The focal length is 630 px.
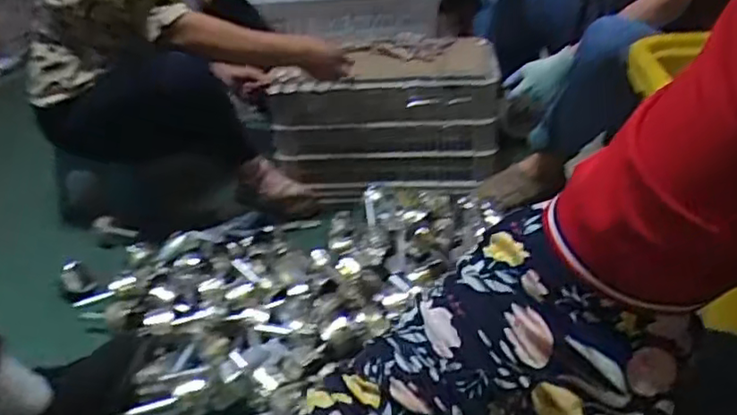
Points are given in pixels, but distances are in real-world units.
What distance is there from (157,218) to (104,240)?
0.527ft

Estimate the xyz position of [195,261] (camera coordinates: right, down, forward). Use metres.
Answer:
(-0.325, 0.102, 1.178)

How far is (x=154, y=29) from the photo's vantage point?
113.0 cm

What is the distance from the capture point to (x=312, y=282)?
1.095 m

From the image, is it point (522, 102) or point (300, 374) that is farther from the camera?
point (522, 102)

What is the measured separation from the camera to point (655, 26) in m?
1.168

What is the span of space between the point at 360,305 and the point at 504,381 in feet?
2.440

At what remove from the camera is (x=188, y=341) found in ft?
3.248

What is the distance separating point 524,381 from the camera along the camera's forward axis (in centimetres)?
28.1

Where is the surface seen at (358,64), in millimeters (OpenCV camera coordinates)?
(-22, -306, 1346)

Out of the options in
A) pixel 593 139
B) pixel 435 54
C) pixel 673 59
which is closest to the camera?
pixel 673 59

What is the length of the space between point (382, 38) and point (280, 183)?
17.56 inches

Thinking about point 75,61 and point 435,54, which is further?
point 435,54

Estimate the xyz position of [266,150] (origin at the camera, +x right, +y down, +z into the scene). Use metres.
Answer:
(-0.244, -0.137, 1.506)

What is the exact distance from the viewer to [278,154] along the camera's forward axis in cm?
149.4

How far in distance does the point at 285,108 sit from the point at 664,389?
1.196 m

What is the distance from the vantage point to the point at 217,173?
4.747ft

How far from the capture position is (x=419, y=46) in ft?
4.881

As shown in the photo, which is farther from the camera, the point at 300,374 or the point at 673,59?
the point at 673,59

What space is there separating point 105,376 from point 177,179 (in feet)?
1.942

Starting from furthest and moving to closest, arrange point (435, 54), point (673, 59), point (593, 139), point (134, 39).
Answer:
point (435, 54) → point (593, 139) → point (134, 39) → point (673, 59)

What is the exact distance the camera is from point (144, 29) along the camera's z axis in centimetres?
112.8

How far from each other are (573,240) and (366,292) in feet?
2.524
